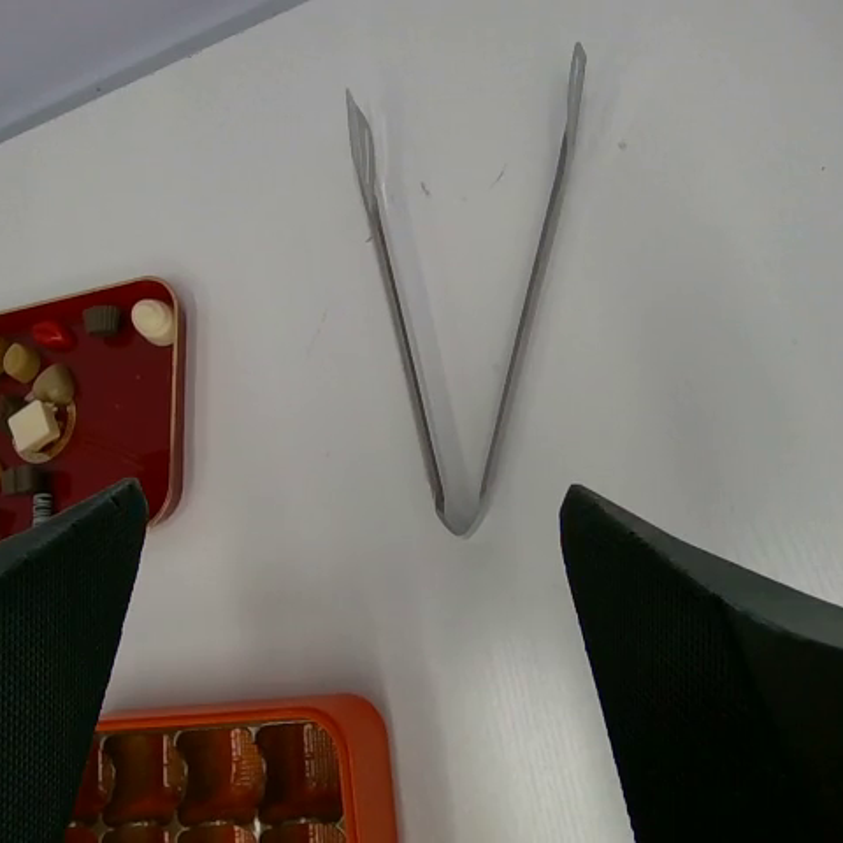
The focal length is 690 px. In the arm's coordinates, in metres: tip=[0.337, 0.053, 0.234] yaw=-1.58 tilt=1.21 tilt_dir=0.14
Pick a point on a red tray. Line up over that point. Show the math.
Red tray: at (127, 434)
Where the gripper would land: (510, 579)
Error right in the picture ~ -0.238 m
Error up in the picture ~ 0.095 m
Picture right, in the arm's axes = (cos(yaw), sin(yaw)) = (cos(-1.58), sin(-1.58)) = (-0.009, -1.000)
Picture up, in the arm's axes = (-sin(yaw), cos(yaw)) = (1.000, -0.009)
Move = error right * picture right + error up * picture up = -0.238 * (-0.009, -1.000) + 0.095 * (1.000, -0.009) = (0.097, 0.237) m
New position = tip + move = (0.337, 0.053) + (0.097, 0.237) = (0.434, 0.290) m
Length of the move = sqrt(0.097**2 + 0.237**2) = 0.256 m
Lined up to begin with (within 0.02 m)? 0.256 >= 0.02, so no
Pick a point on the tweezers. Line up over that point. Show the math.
Tweezers: at (362, 141)
Where the gripper would land: (510, 579)
Error right in the picture ~ -0.078 m
Error up in the picture ~ 0.276 m
Picture right, in the arm's axes = (cos(yaw), sin(yaw)) = (cos(-1.58), sin(-1.58)) = (-0.009, -1.000)
Picture up, in the arm's axes = (-sin(yaw), cos(yaw)) = (1.000, -0.009)
Move = error right * picture right + error up * picture up = -0.078 * (-0.009, -1.000) + 0.276 * (1.000, -0.009) = (0.277, 0.076) m
New position = tip + move = (0.337, 0.053) + (0.277, 0.076) = (0.614, 0.129) m
Length of the move = sqrt(0.277**2 + 0.076**2) = 0.287 m
Lined up to begin with (within 0.02 m)? 0.287 >= 0.02, so no
